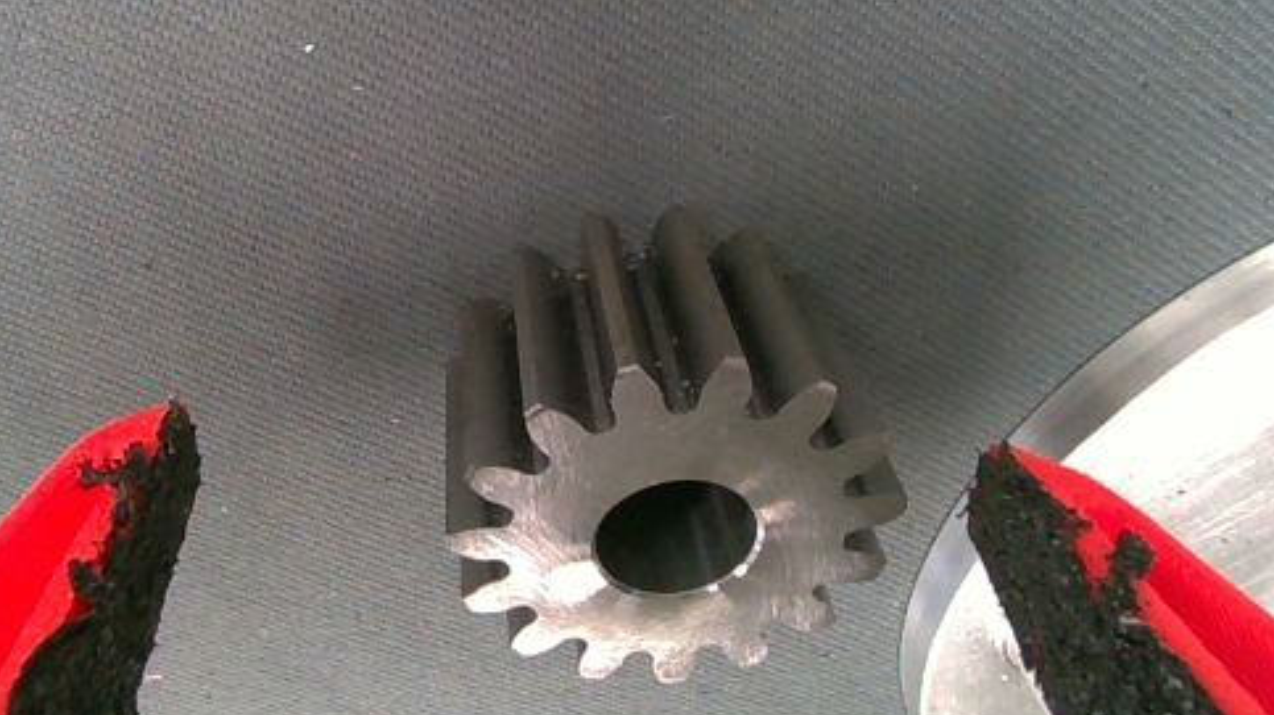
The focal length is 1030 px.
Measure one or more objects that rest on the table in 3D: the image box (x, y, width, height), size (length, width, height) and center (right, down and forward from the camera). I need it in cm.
- metal gear: [448, 208, 457, 475]; [3.8, 3.8, 2.6]; [0.1, 0.7, 10.5] cm

